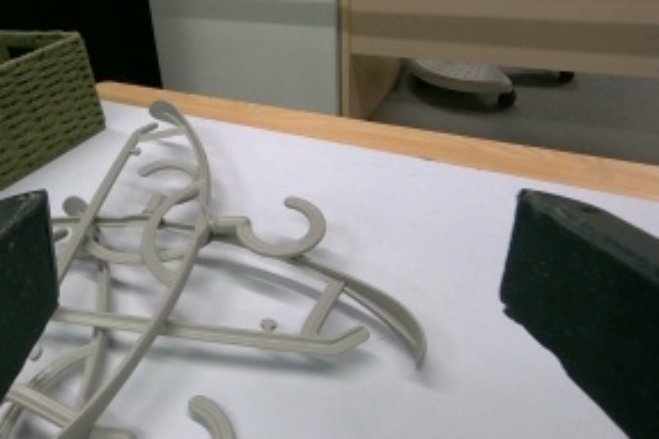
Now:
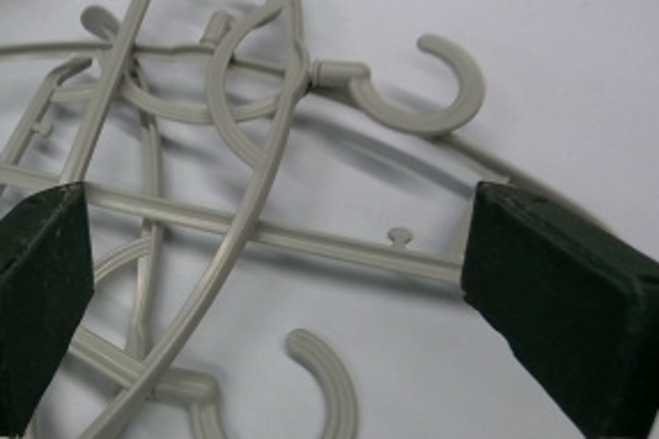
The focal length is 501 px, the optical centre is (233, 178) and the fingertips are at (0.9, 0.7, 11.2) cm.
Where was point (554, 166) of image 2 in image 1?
[386, 277]
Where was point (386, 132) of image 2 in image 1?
[265, 261]
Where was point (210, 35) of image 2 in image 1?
[149, 208]
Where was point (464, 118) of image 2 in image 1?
[312, 244]
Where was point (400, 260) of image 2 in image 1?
[267, 339]
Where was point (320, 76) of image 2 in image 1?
[217, 227]
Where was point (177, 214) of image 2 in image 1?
[118, 322]
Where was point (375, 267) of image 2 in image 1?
[250, 346]
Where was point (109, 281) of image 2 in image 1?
[64, 376]
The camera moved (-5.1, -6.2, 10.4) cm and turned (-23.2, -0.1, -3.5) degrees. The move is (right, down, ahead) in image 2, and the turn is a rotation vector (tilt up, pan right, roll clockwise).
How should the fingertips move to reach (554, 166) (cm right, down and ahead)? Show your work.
Match in image 1: (386, 277)
Lens distortion: small
Corrected for the turn = (386, 277) rotated by (23.2, 0.1, 3.5) degrees = (387, 81)
Disparity in x = 387 - 554 = -167 px
Pixels from centre = 387 - 233 = 154 px
Depth = (focal length · move right - pixels from centre · move ahead) / disparity = (501 · (-5.1) - 154 · 10.4) / (-167) = (-2555.1 - 1601.6) / (-167) = -4156.7 / (-167) = 24.9 cm
Right of the camera = (x - centre x) · depth / focal length = (554 - 233) · 24.9 / 501 = 16.0 cm
Down from the camera = (y - centre y) · depth / focal length = (166 - 178) · 24.9 / 501 = -0.6 cm
From the fingertips = (right, down, depth) - fingertips = (16.0, -0.6, 24.9) - (0.9, 0.7, 11.2) = (15.1, -1.3, 13.7) cm
Between the fingers? no
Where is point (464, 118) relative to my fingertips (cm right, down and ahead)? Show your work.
Match in image 1: (312, 244)
Lens distortion: small
Corrected for the turn = (312, 244) rotated by (23.2, 0.1, 3.5) degrees = (317, 42)
Disparity in x = 317 - 464 = -147 px
Pixels from centre = 317 - 233 = 84 px
Depth = (focal length · move right - pixels from centre · move ahead) / disparity = (501 · (-5.1) - 84 · 10.4) / (-147) = (-2555.1 - 873.6) / (-147) = -3428.7 / (-147) = 23.3 cm
Right of the camera = (x - centre x) · depth / focal length = (464 - 233) · 23.3 / 501 = 10.7 cm
Down from the camera = (y - centre y) · depth / focal length = (118 - 178) · 23.3 / 501 = -2.8 cm
From the fingertips = (right, down, depth) - fingertips = (10.7, -2.8, 23.3) - (0.9, 0.7, 11.2) = (9.8, -3.5, 12.1) cm
Between the fingers? no
